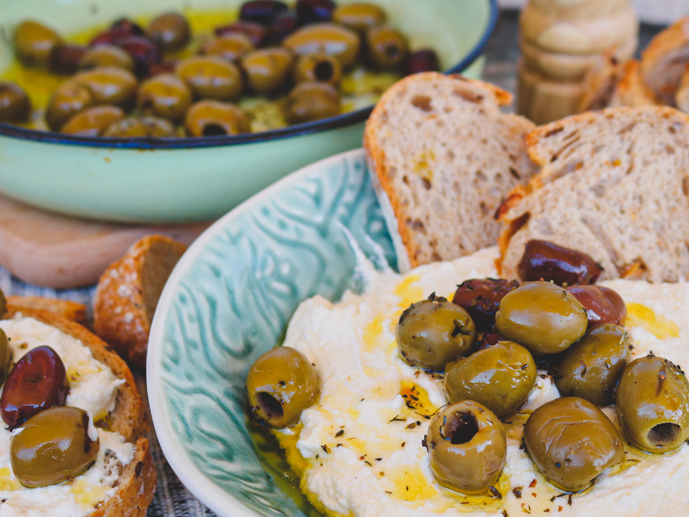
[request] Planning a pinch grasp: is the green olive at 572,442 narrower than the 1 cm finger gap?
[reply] no
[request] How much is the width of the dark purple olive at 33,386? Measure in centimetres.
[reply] approx. 1.6 cm
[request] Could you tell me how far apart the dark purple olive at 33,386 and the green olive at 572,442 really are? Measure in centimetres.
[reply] approx. 13.4 cm
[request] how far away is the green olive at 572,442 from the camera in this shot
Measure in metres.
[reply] approx. 0.236 m
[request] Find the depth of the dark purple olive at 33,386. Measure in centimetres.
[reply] approx. 26.4 cm
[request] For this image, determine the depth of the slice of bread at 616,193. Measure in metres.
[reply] approx. 0.327 m
